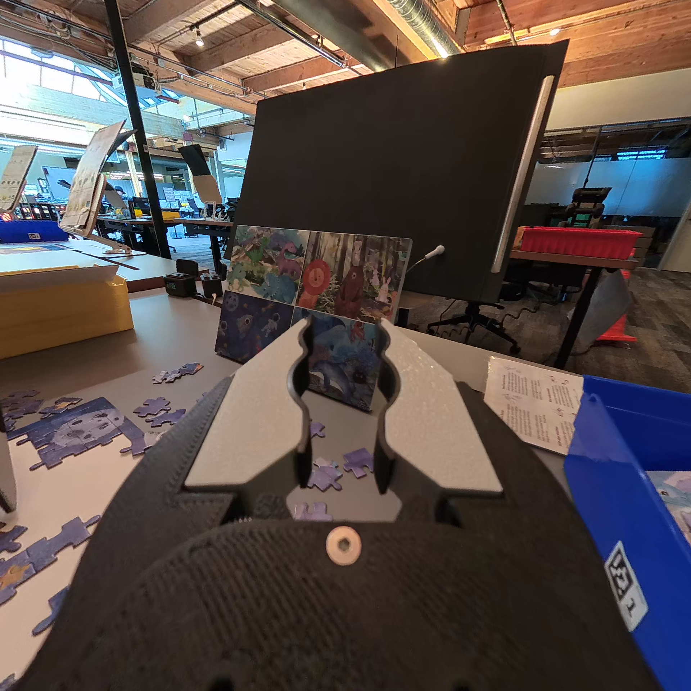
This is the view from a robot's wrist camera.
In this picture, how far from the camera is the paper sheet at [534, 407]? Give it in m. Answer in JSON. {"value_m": 0.391}
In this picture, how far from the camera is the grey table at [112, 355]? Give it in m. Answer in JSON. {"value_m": 0.487}
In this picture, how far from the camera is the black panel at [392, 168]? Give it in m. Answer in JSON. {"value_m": 0.387}
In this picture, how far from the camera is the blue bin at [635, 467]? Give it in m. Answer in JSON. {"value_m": 0.175}
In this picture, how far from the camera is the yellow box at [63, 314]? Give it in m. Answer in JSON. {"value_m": 0.497}
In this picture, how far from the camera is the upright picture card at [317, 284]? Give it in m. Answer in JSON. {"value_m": 0.410}
